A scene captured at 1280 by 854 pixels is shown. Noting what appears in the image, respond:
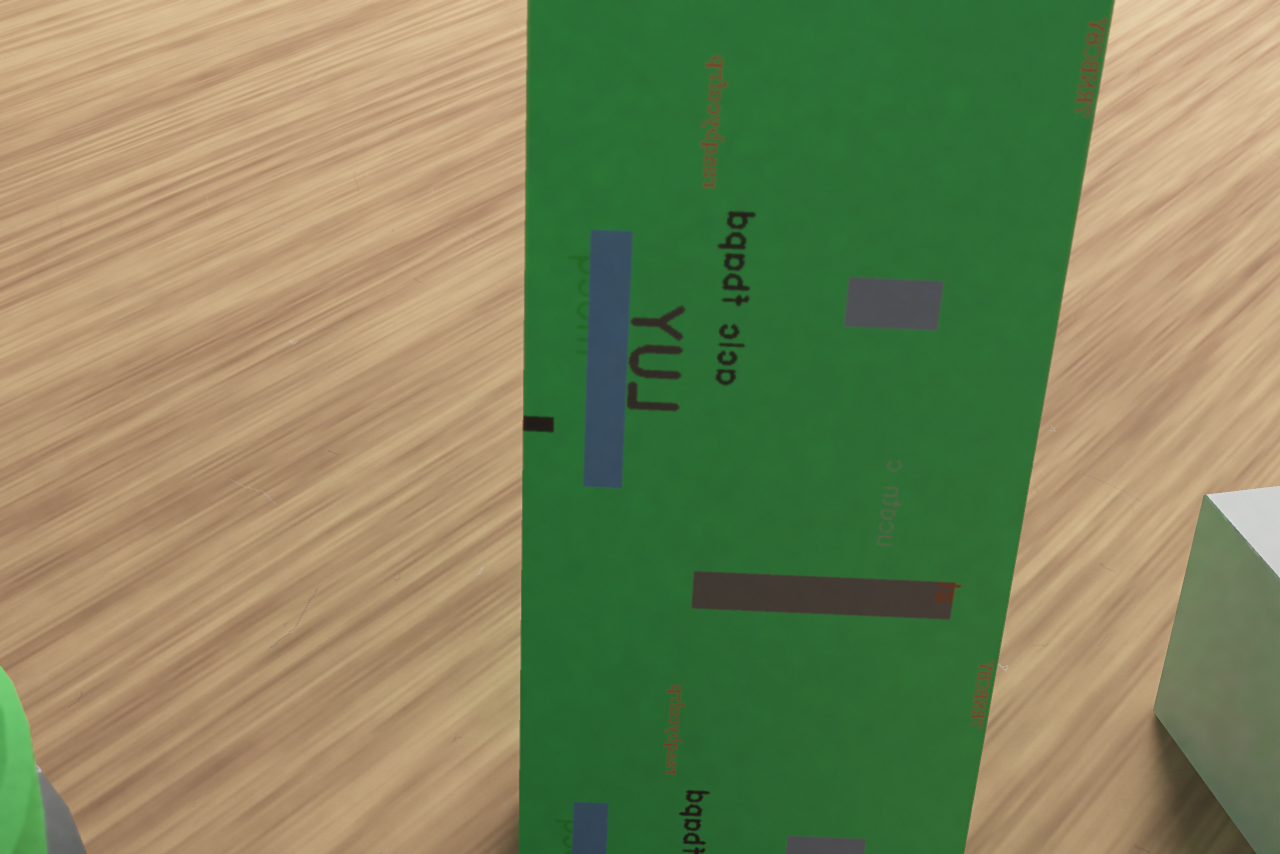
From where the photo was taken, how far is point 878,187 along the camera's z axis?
0.236 m

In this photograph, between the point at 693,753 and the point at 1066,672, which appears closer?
the point at 693,753

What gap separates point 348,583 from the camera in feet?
1.420

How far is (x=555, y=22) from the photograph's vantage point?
0.225 meters

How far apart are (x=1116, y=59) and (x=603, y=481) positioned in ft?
1.727

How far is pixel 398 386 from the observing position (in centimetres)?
50.6

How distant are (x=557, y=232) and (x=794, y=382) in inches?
1.46

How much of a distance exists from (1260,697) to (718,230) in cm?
18.1

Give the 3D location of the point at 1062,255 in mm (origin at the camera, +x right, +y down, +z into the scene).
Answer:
(52, -21, 240)

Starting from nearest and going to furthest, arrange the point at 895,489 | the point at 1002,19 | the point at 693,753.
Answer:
the point at 1002,19 → the point at 895,489 → the point at 693,753

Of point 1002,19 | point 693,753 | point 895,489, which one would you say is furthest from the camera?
point 693,753

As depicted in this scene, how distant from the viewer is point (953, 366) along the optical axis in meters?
0.249

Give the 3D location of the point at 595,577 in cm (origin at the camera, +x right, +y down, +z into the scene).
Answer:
(-0.6, 2.1, 26.8)

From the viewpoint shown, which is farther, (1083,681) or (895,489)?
(1083,681)

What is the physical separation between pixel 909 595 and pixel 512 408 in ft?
0.797

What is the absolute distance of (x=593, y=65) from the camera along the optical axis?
0.228 metres

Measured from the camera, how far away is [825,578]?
0.267 meters

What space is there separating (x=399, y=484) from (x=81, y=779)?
118mm

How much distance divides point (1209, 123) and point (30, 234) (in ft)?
1.309

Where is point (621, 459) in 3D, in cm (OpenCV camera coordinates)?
(-0.2, 0.4, 25.7)

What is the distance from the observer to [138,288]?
546 millimetres

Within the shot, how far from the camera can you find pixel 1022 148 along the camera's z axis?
23.3 centimetres

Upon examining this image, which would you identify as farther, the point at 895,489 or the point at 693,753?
the point at 693,753
